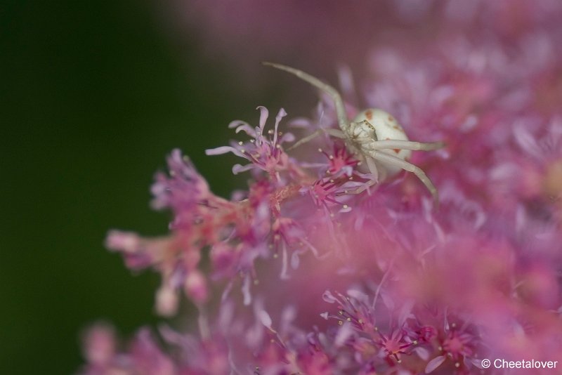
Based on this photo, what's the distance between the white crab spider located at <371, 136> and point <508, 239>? Approx. 1.3cm
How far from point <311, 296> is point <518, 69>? Approx. 3.0cm
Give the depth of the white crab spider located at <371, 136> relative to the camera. Approx. 7.4cm
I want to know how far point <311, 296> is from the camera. Approx. 8.0cm
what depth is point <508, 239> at Approx. 7.2cm
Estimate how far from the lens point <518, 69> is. Approx. 8.9cm
